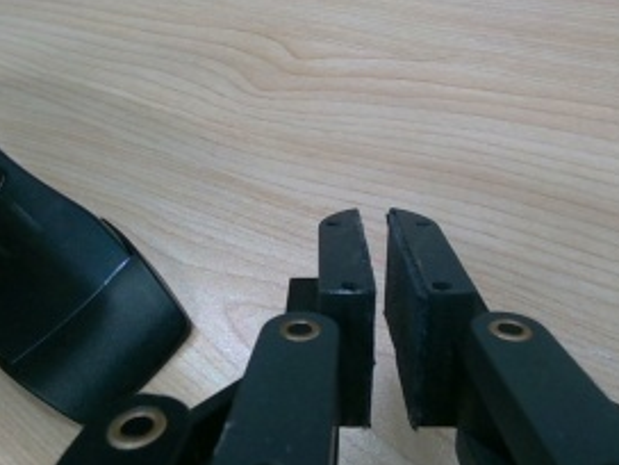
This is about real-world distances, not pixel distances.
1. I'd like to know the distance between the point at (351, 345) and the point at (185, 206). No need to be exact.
0.12m
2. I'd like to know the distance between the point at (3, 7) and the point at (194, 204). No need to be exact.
0.27m
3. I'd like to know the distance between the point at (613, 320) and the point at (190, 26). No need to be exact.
0.24m
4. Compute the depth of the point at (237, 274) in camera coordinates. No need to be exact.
0.16m
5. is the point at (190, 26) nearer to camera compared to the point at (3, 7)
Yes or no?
yes
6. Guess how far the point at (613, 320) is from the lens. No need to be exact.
0.12m
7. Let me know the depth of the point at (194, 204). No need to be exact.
0.18m
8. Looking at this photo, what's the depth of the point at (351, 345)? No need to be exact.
0.07m
